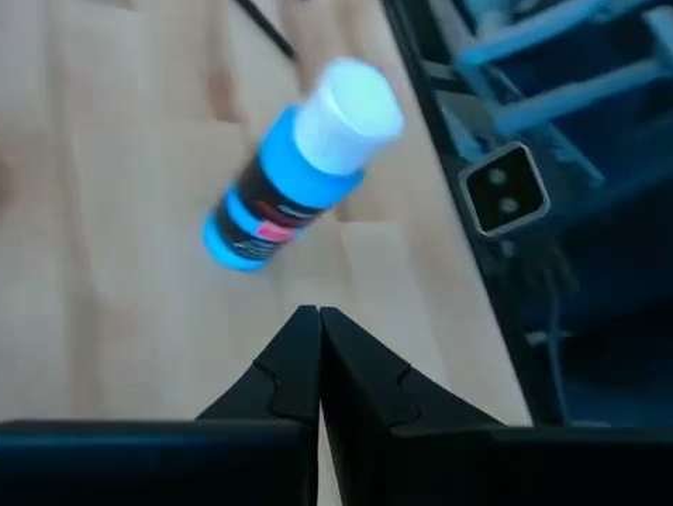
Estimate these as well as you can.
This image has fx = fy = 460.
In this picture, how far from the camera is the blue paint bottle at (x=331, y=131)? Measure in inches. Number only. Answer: 5.1
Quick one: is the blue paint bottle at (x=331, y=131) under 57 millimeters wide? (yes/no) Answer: yes
